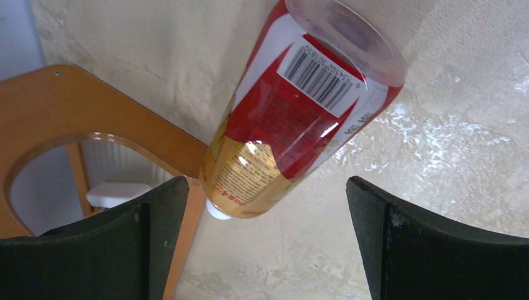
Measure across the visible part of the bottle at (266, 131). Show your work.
Physical size ≈ 15.1 cm
Edges: (207, 201), (363, 18)
Size in the image = √((363 - 207)² + (201 - 18)²) = 240 px
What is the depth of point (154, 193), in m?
0.12
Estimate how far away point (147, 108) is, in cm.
25.9
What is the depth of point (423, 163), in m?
0.18
